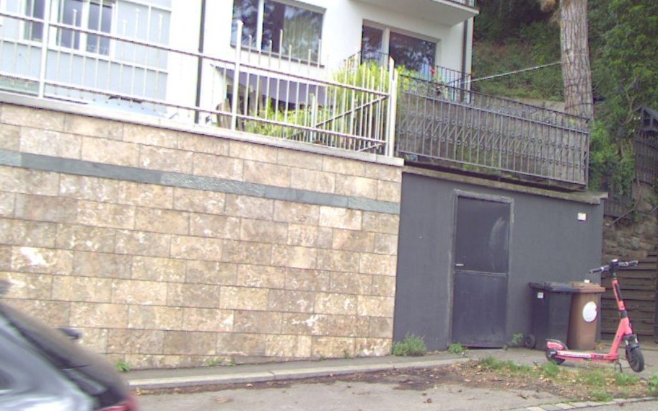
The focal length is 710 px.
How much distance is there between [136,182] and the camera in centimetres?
759

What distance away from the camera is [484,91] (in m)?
10.2

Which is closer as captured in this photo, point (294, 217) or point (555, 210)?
point (294, 217)

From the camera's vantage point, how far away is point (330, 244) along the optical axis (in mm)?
8686

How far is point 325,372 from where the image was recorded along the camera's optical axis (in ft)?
25.5

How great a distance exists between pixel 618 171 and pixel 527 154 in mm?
4672

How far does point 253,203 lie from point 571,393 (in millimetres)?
3944

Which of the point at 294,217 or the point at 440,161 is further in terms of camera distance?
the point at 440,161

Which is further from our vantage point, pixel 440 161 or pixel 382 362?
pixel 440 161

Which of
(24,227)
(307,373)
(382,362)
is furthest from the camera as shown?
(382,362)

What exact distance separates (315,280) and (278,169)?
1.35m

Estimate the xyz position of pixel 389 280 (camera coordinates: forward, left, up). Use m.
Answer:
(9.08, -0.77, -0.93)

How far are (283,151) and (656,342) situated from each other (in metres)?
6.18

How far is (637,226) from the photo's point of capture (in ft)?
47.9

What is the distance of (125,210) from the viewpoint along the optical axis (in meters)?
7.52

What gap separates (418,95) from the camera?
9.78m

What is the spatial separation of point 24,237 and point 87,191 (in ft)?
2.54

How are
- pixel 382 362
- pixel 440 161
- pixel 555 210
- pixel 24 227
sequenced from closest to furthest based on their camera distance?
1. pixel 24 227
2. pixel 382 362
3. pixel 440 161
4. pixel 555 210

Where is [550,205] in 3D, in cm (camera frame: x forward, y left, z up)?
(1062, -326, -1)

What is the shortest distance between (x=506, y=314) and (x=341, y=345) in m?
2.72

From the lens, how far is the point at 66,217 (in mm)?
7238

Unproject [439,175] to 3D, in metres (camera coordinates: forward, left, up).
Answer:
(9.60, -1.46, 0.38)

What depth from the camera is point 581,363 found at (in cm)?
835
